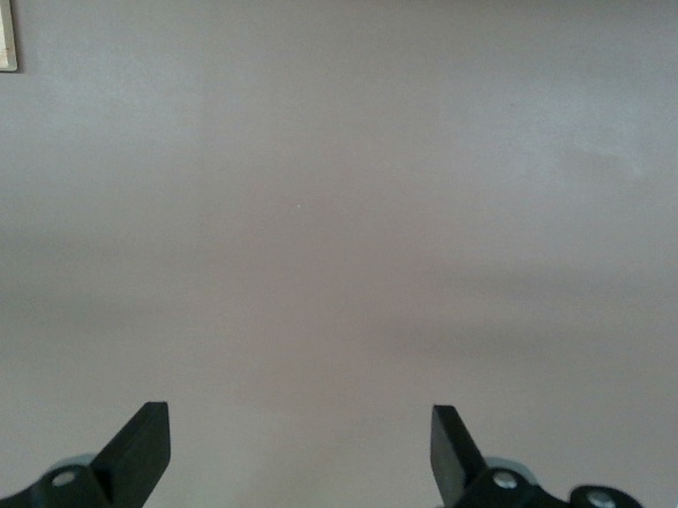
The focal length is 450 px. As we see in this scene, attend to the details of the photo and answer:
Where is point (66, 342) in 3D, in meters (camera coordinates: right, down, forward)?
(-0.375, 0.122, 0.606)

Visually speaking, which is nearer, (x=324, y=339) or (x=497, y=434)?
(x=324, y=339)

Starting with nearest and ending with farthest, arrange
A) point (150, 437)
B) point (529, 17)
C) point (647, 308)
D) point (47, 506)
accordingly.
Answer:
point (47, 506), point (150, 437), point (529, 17), point (647, 308)

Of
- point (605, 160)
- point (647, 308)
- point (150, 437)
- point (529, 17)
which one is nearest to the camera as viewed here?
point (150, 437)

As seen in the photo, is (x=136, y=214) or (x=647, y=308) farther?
(x=647, y=308)

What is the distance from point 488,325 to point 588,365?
0.16 m

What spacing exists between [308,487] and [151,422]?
2.012 ft

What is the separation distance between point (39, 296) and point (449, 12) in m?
0.64

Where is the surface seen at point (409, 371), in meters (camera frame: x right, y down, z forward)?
(0.100, 0.167, 0.633)

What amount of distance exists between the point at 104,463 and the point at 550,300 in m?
0.61

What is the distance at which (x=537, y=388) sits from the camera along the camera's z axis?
646 mm

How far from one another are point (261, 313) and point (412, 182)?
267 mm

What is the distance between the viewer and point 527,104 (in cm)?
56.0

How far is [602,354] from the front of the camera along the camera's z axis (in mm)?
638

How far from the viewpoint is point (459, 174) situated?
1.889 feet

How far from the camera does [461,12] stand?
0.53m

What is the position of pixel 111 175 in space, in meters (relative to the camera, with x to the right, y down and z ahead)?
(-0.289, -0.100, 0.560)

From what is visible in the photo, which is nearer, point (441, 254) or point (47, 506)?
point (47, 506)

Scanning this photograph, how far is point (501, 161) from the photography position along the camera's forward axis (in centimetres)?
57.4

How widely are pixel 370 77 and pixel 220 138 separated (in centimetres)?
20.1

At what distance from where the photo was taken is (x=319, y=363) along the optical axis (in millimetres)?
626

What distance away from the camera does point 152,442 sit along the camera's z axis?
136 millimetres

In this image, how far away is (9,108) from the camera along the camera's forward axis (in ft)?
1.77
